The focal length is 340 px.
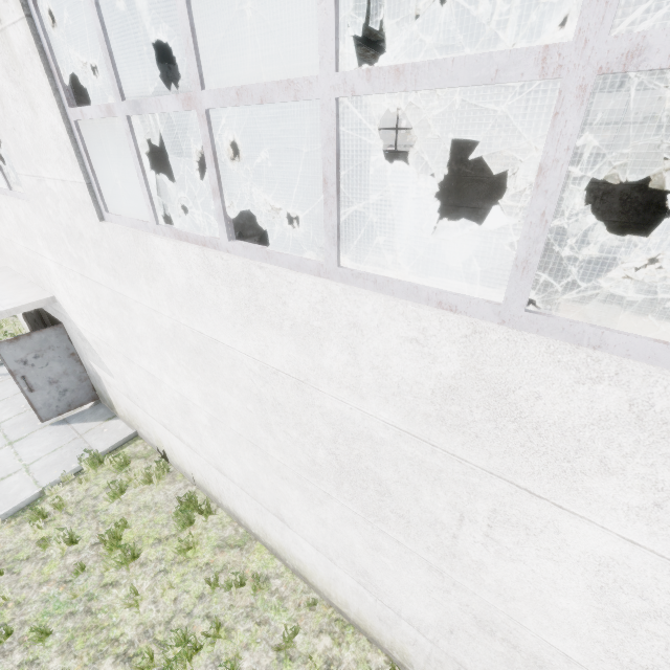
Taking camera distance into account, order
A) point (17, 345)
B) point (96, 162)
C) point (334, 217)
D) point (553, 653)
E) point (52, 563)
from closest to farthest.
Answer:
point (334, 217) < point (553, 653) < point (96, 162) < point (52, 563) < point (17, 345)

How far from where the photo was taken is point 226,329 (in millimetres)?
3223

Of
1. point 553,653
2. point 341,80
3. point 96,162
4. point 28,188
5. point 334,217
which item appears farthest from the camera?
point 28,188

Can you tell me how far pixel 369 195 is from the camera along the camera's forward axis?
19.3 metres

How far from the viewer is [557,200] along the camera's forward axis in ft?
4.42

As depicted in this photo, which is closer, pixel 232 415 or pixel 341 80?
pixel 341 80

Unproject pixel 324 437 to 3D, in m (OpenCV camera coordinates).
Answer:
(-0.10, 0.91, 3.00)

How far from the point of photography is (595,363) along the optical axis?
1460 millimetres

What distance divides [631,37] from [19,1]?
15.2 feet

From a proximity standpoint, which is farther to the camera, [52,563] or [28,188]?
[52,563]

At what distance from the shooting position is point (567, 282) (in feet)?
47.8

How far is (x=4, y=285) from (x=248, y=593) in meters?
7.97

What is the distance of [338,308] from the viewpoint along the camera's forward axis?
7.32 ft

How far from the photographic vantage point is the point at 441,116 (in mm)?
15516

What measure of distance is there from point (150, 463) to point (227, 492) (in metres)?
2.55

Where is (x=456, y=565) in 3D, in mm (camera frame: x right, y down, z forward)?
(961, 1820, 2641)

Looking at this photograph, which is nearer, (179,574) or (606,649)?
(606,649)

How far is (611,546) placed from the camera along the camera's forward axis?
1779 millimetres

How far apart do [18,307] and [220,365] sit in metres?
5.53

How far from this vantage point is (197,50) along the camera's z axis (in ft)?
6.99

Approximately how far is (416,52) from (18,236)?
1394 cm

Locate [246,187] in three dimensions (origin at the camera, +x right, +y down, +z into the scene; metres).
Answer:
(-4.27, -7.09, 16.16)

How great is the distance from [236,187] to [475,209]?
1154 centimetres
